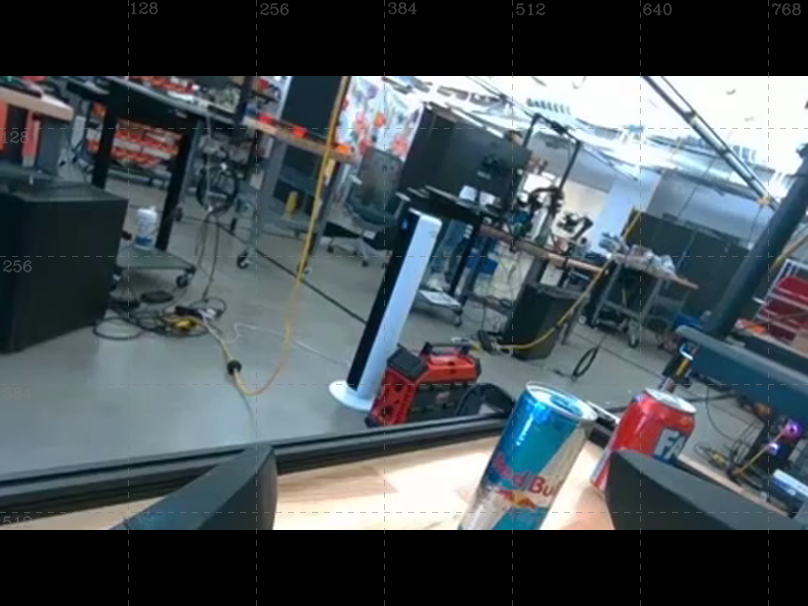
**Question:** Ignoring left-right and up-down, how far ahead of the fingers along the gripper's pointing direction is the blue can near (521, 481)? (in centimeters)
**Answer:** 24.7 cm

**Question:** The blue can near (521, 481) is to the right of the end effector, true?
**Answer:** yes

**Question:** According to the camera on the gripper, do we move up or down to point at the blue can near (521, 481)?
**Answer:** down

